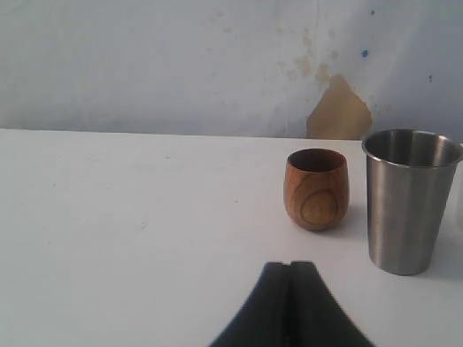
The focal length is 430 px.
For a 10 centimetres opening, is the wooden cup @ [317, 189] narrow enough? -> yes
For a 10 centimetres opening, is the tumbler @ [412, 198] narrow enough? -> yes
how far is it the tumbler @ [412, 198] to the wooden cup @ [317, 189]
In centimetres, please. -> 11 centimetres
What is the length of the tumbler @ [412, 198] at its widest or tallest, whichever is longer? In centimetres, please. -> 14 centimetres
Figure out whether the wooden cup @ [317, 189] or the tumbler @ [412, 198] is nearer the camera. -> the tumbler
